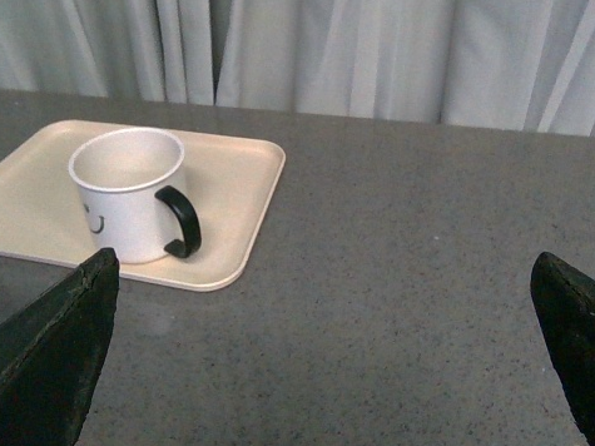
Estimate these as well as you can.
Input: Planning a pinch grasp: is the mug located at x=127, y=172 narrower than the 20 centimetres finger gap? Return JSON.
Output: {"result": true}
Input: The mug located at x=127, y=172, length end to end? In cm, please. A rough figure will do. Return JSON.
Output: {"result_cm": 12}
